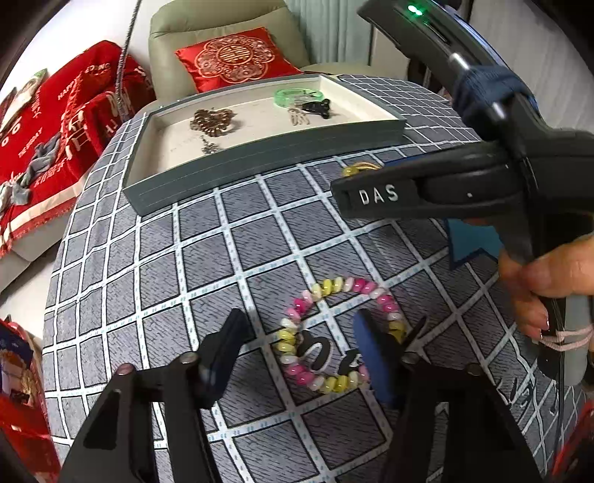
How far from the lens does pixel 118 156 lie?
0.801 ft

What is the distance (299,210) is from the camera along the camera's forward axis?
16.9 cm

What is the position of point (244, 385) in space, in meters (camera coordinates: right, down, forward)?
(-0.029, 0.069, 0.104)

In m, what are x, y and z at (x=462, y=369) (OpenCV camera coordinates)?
(0.101, 0.071, 0.102)

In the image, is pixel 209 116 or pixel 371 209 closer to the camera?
pixel 371 209

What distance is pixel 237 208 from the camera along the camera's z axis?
0.17 meters

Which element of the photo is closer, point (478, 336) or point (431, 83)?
point (478, 336)

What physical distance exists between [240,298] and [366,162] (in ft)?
0.56

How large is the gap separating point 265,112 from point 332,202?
7.60 inches

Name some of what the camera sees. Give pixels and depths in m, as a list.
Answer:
- tray [260,160]: 0.181 m

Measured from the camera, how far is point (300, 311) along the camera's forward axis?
0.12 m

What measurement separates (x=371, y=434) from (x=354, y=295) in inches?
3.27

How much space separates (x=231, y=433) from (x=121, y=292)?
125 mm

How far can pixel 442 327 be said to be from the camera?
119 mm

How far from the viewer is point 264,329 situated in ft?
0.40

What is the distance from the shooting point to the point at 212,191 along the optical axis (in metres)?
0.18

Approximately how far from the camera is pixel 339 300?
0.430 feet
